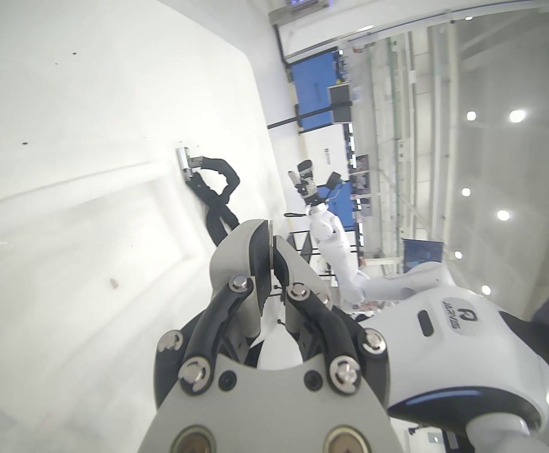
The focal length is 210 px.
Tell me if pixel x=142, y=184 is farther away than pixel x=362, y=189.
A. No
B. Yes
A. No
What depth would a depth sensor at the camera report for pixel x=210, y=146?
A. 25.9 centimetres
B. 125.3 centimetres
C. 74.1 centimetres
D. 43.8 centimetres
D. 43.8 centimetres
Would pixel x=176, y=362 be more than 4 centimetres from the camera in this shot?
A. Yes
B. No
A. Yes
Need to know if pixel x=212, y=234 is further from the camera than pixel x=396, y=308.
A. No
B. Yes
A. No
Distance of pixel x=444, y=332 from the lens?
A. 164.8 centimetres
B. 36.9 centimetres
C. 78.0 centimetres
D. 348.2 centimetres
B. 36.9 centimetres
How far is pixel x=362, y=189 from pixel x=396, y=308?
A. 517.6 centimetres
B. 924.0 centimetres
C. 289.9 centimetres
D. 1649.7 centimetres
A. 517.6 centimetres
